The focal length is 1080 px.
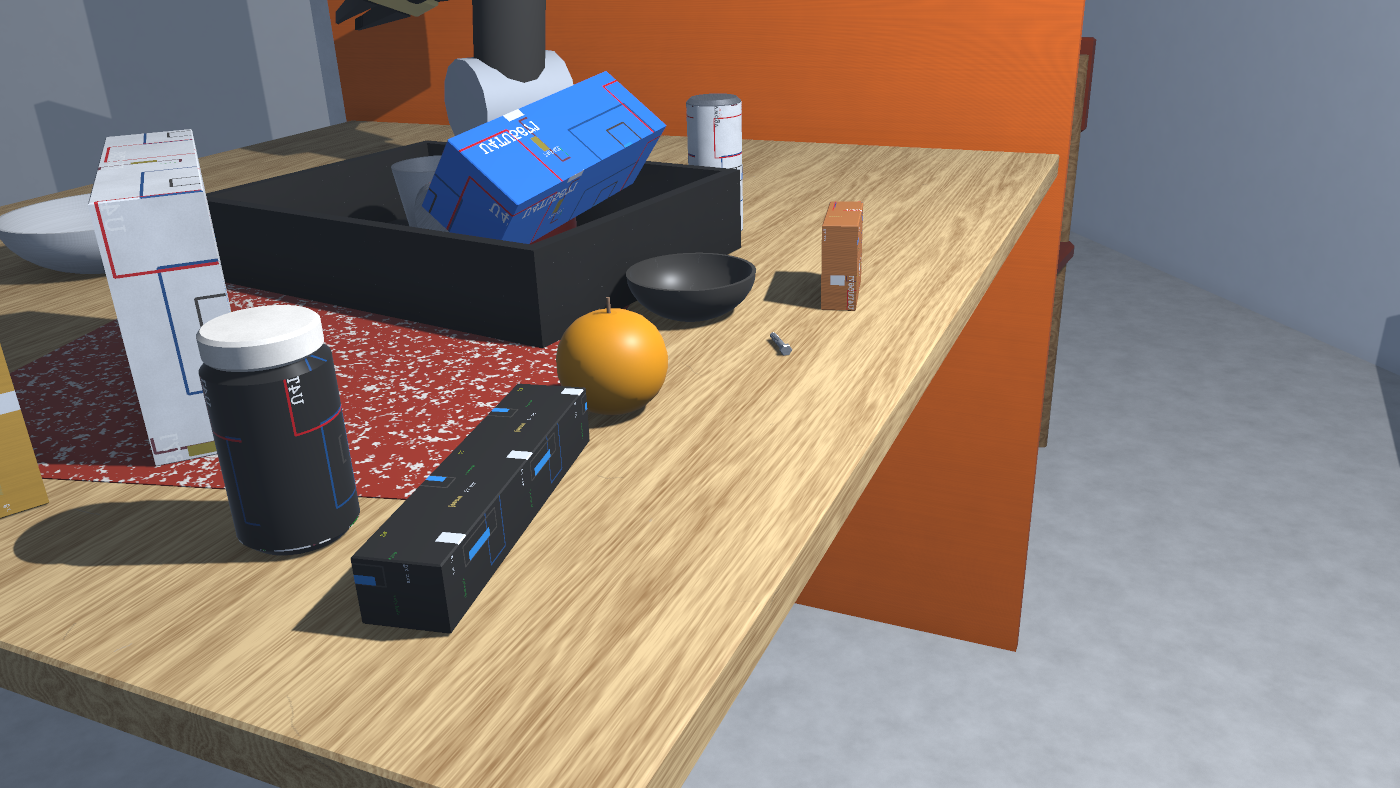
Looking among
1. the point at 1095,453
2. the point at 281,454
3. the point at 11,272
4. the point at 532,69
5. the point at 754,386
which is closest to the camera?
the point at 281,454

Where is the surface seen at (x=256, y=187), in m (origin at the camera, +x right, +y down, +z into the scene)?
(-0.416, -0.194, 1.011)

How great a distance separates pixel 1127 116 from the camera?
3536 mm

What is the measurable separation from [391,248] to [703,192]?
0.905 ft

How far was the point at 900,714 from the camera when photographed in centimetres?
157.3

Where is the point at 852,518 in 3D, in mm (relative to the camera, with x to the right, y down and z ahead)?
(245, 200, 1727)

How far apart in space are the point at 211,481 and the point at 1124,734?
1331 mm

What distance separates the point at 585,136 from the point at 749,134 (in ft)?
2.234

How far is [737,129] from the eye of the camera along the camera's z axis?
3.387ft

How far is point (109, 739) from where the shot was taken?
157.7 cm

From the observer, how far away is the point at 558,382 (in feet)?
2.425

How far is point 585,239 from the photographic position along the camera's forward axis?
2.691 feet

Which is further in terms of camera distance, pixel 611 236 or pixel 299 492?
pixel 611 236

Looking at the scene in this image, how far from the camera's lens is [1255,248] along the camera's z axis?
10.024 ft

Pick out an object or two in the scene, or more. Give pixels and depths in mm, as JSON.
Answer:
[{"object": "box", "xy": [841, 256], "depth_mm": 841}]

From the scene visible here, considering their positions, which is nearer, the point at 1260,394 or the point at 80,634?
the point at 80,634

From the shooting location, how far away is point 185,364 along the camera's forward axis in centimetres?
62.6

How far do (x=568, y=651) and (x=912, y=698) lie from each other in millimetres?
1247
